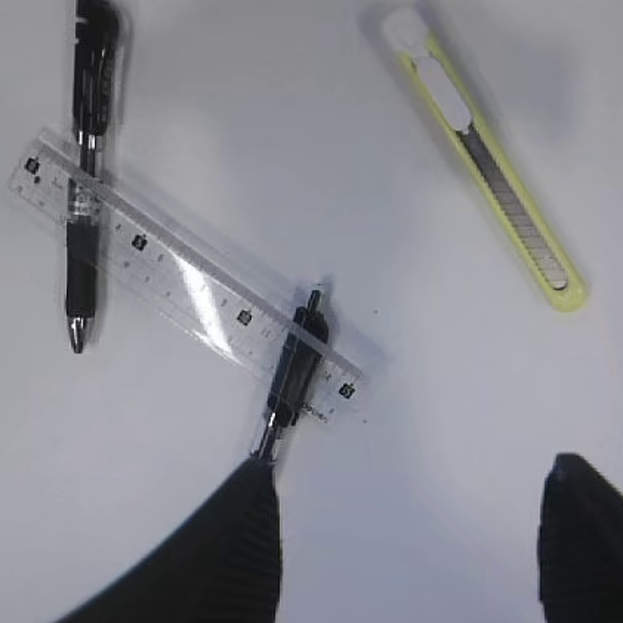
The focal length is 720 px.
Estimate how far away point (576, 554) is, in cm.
9.8
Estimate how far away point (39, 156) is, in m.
0.282
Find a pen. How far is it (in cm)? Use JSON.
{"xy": [85, 246], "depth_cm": 28.8}
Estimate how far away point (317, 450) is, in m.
0.308
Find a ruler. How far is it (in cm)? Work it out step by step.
Pixel: (150, 253)
Edge pixels: (21, 160), (353, 401)
Apparent size = sqrt((353 - 21)^2 + (401 - 160)^2) = 410 px
Real size: about 15.9 cm
Depth = focal length * real size / apparent size = 720 * 15.9 / 410 = 27.9 cm
